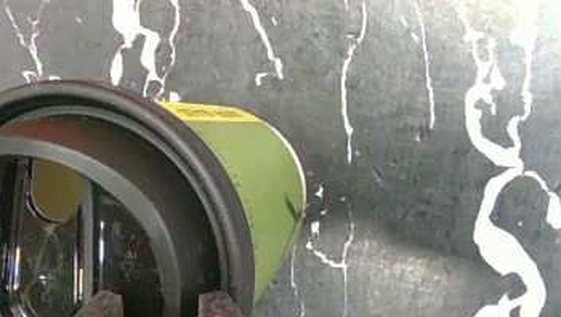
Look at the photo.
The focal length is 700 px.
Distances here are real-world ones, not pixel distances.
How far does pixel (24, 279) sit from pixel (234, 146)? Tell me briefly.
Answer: roughly 7.4 cm
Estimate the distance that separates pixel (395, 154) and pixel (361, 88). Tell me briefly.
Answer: 2.6 cm
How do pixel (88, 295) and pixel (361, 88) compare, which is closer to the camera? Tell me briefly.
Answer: Going with pixel (88, 295).
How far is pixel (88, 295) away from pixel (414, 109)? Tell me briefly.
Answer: The distance is about 13.7 cm.
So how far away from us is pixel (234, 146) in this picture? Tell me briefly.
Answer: 20.5 cm, roughly.
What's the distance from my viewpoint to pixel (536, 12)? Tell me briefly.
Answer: It's about 23.1 cm away.
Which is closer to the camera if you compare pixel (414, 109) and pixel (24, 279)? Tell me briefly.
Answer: I'd say pixel (24, 279).
